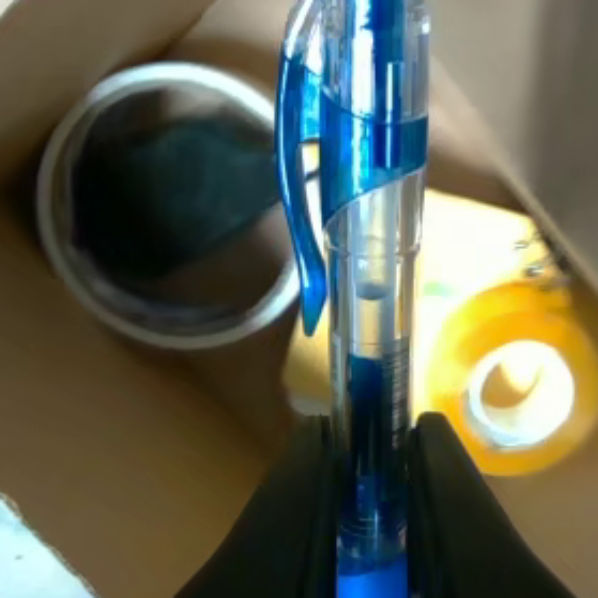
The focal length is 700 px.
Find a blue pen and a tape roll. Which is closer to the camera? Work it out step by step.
Blue pen: at (356, 43), depth: about 6.5 cm
Tape roll: at (517, 369), depth: about 20.7 cm
Compare the depths: 6.5 < 20.7
Closer: blue pen
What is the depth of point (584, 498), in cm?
19.6
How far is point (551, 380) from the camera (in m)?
0.20
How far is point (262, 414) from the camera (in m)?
0.25
